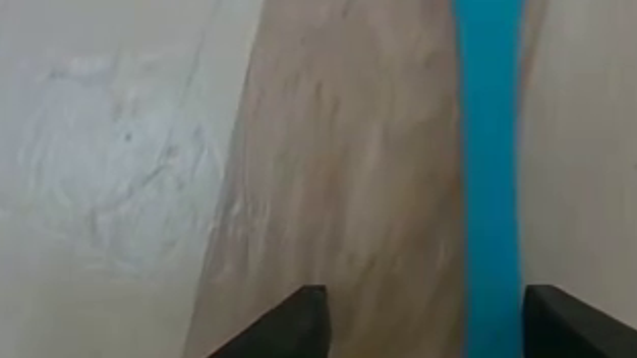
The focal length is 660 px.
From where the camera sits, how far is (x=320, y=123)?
0.109m

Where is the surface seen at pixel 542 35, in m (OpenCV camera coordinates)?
(0.037, -0.024, 0.108)

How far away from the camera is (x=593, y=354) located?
0.077 meters

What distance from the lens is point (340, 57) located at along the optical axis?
0.357 feet

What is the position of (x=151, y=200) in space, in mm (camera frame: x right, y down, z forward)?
(-27, 4, 110)

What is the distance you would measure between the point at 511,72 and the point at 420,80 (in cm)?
1.5

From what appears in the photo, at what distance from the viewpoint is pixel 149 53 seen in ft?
0.361

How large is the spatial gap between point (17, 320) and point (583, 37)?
0.104 m

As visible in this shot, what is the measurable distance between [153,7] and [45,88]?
0.022 meters

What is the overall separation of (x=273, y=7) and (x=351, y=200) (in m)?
0.034

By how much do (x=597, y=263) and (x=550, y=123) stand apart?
0.025 m

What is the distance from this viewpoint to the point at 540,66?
10.8cm

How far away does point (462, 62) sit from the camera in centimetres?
10.7

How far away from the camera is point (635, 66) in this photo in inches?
4.21

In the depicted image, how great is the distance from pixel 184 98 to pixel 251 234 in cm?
2.5

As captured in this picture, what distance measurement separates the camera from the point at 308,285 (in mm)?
107

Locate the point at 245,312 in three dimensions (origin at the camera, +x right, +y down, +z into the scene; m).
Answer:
(-0.012, 0.022, 0.109)

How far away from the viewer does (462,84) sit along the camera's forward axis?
0.108m
